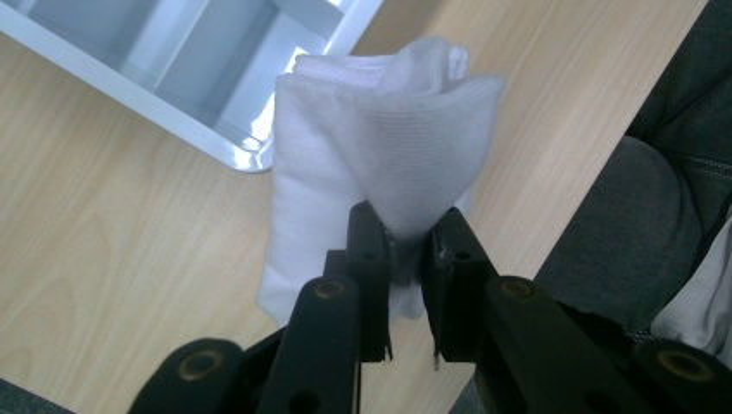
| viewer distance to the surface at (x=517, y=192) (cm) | 24 |
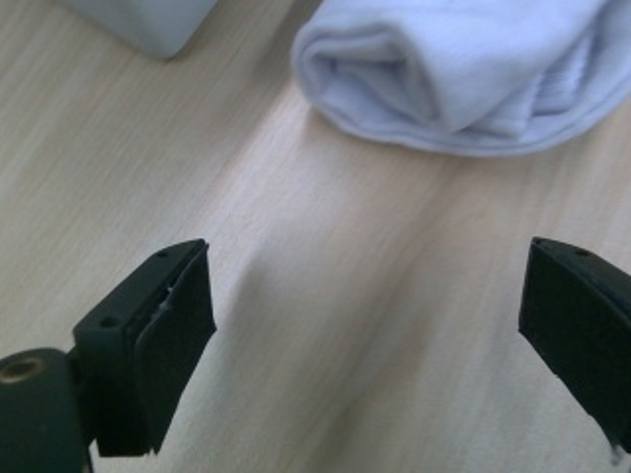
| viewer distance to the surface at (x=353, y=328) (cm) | 13 |
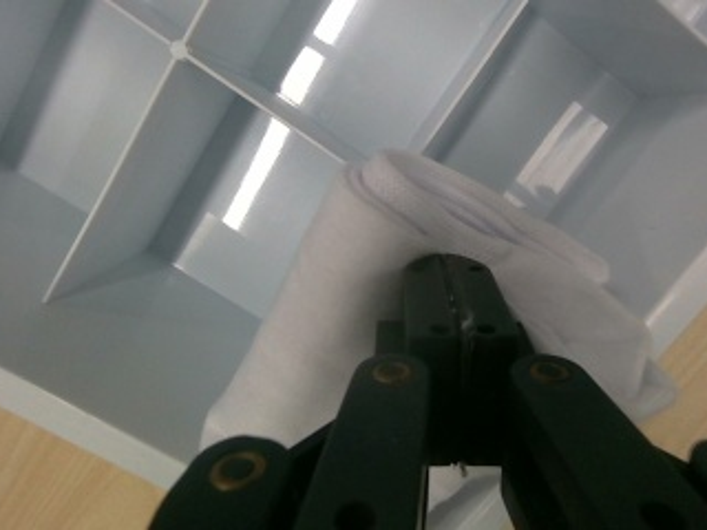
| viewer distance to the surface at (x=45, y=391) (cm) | 11 |
